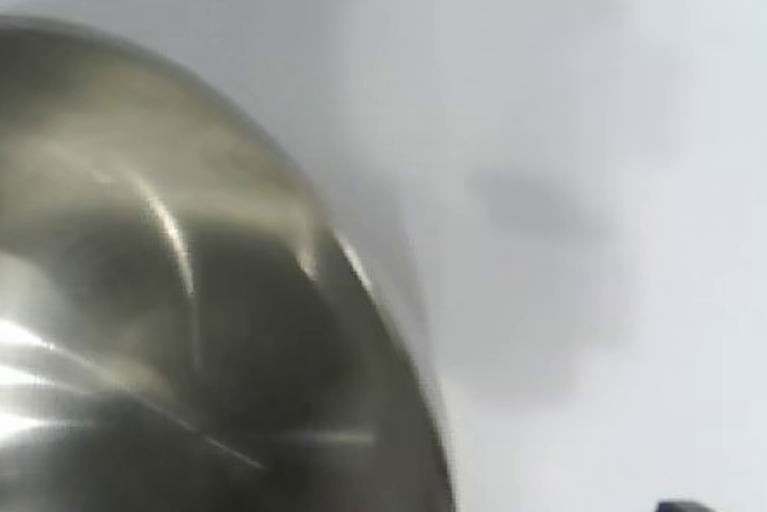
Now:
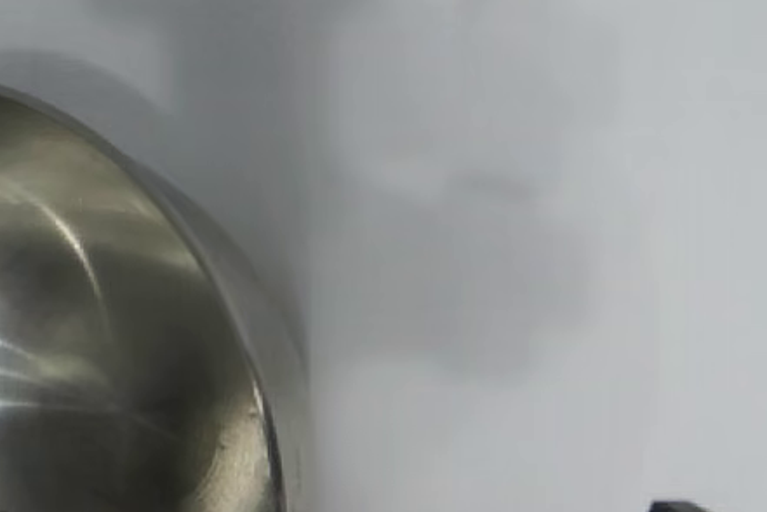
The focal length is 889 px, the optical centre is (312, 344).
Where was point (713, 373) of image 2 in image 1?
out of view
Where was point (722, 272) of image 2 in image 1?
out of view
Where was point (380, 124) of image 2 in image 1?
[520, 102]
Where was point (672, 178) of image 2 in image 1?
out of view
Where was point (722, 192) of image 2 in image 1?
out of view
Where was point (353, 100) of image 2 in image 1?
[489, 72]
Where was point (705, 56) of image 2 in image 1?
out of view
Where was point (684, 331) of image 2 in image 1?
out of view
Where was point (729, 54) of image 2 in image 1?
out of view
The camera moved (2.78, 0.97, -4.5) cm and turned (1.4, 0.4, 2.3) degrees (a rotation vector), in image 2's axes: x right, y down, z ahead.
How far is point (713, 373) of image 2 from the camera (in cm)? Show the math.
Match in image 1: out of view, so can't triangulate
Depth by eye ≈ 25.2 cm
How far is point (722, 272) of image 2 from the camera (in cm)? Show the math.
Match in image 1: out of view, so can't triangulate
Depth by eye ≈ 25.0 cm
